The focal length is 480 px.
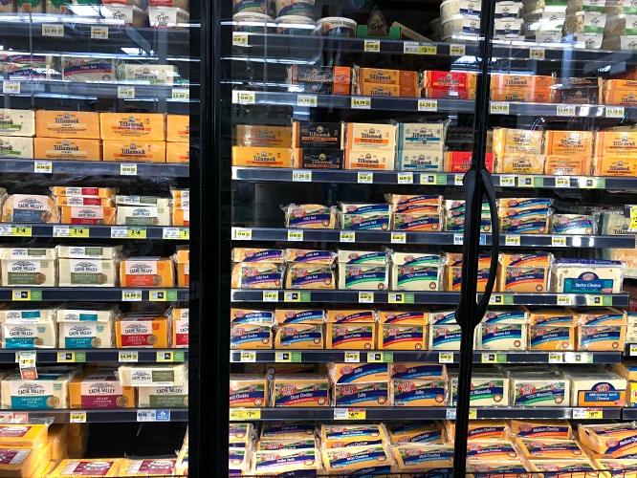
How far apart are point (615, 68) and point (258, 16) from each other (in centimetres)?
151

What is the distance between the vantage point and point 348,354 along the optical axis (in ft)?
6.19

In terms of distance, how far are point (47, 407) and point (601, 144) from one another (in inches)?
95.6

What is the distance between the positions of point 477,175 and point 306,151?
691 millimetres

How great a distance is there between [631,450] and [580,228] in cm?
94

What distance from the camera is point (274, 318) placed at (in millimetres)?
1940

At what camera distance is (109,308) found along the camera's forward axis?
190cm

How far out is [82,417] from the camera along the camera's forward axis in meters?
1.79

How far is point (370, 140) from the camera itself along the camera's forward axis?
6.27ft

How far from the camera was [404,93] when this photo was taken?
6.39ft

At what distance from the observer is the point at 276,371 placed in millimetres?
2072

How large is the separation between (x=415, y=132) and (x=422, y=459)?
1308 millimetres

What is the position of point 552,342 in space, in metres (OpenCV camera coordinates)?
(0.99, 0.44, 2.03)

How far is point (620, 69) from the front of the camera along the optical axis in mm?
2037

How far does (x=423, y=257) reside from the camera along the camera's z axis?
77.9 inches

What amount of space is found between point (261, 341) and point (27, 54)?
54.7 inches

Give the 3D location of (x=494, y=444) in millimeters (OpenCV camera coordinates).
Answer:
(735, 860, 2012)

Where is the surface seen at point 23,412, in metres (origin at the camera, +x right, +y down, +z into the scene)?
(-1.11, 0.65, 1.81)
